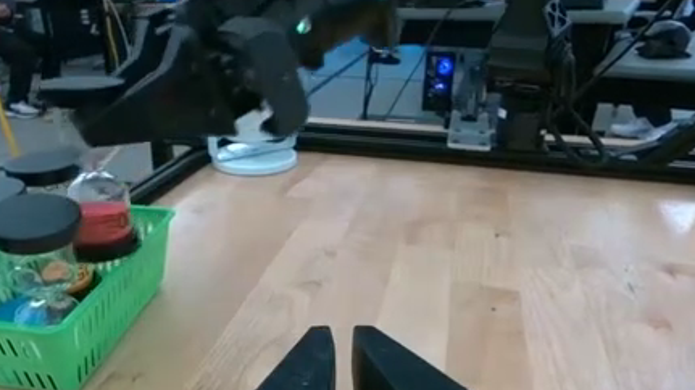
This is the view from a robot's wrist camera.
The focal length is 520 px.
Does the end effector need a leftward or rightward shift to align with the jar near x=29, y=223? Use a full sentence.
To center on the jar near x=29, y=223, the arm must translate left.
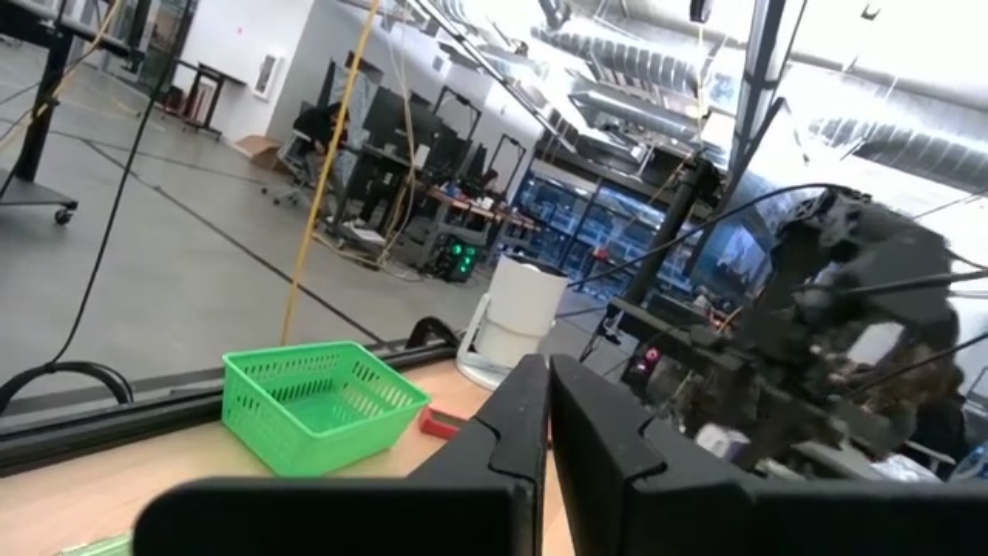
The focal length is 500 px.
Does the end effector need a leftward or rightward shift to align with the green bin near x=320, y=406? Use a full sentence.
To center on the green bin, the arm must translate left.
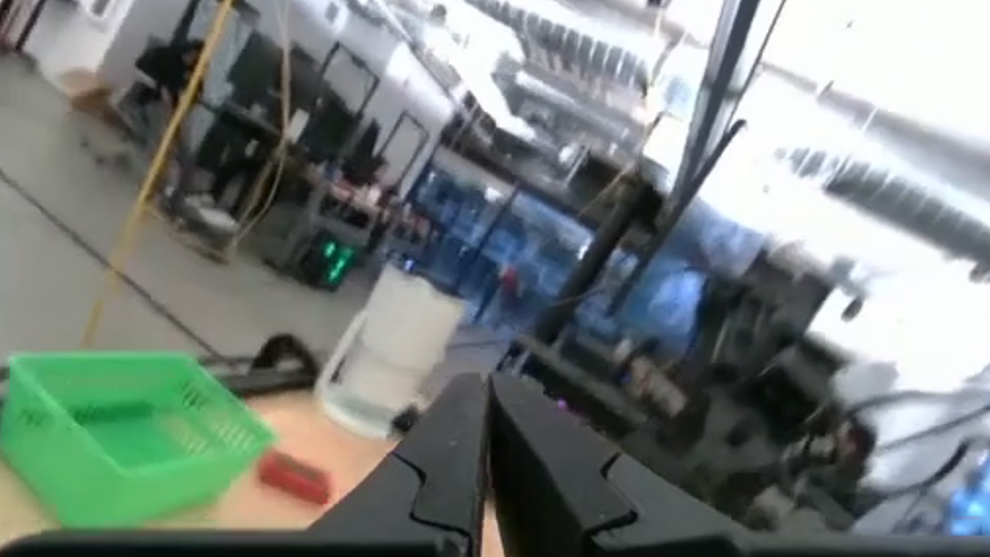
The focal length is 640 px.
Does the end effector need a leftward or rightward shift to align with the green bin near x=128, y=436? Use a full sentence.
To center on the green bin, the arm must translate left.
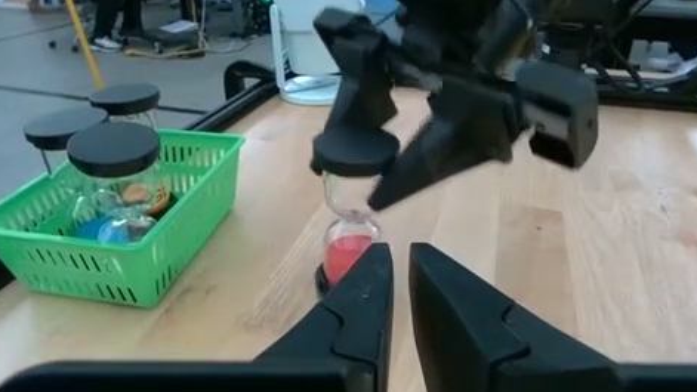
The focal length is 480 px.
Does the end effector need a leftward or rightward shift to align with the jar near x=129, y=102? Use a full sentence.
To center on the jar near x=129, y=102, the arm must translate left.
